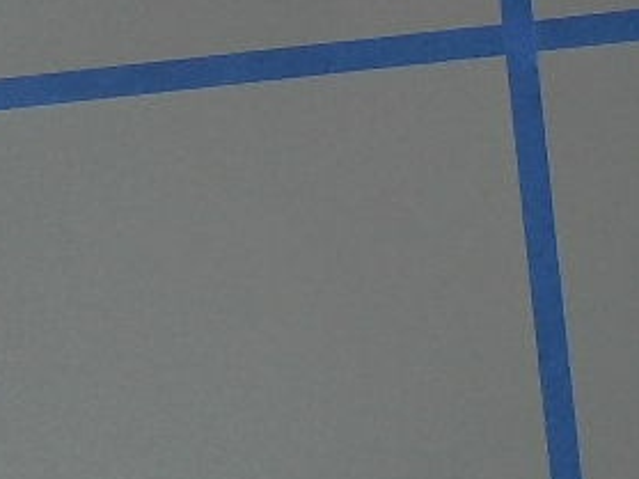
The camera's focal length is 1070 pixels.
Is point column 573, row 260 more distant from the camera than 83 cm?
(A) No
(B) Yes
A
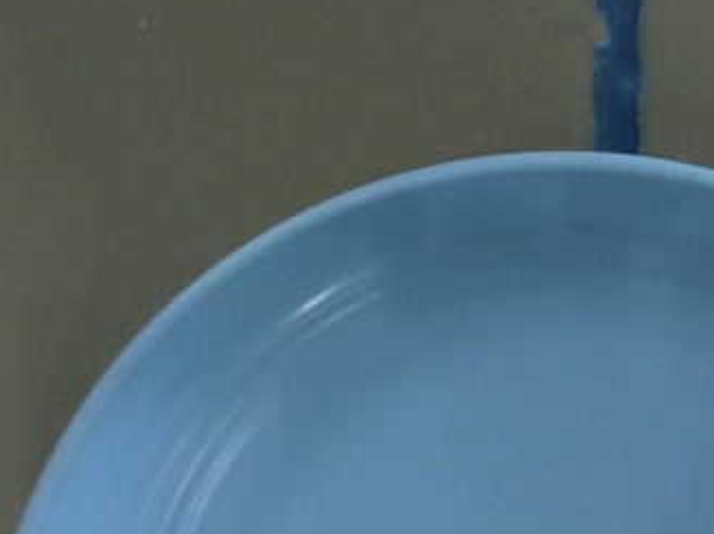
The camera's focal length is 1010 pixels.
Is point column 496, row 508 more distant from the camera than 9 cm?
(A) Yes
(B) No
A
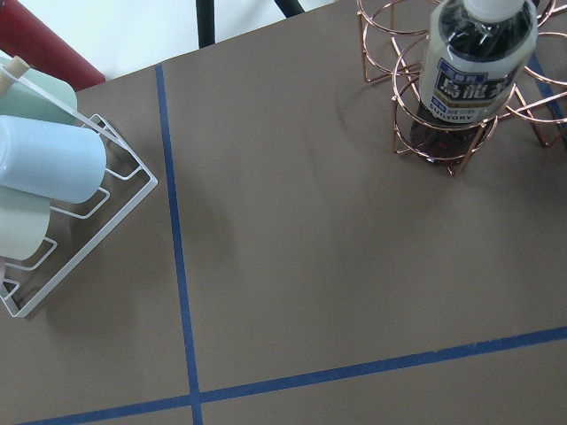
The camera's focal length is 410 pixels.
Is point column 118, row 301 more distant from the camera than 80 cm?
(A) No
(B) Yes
A
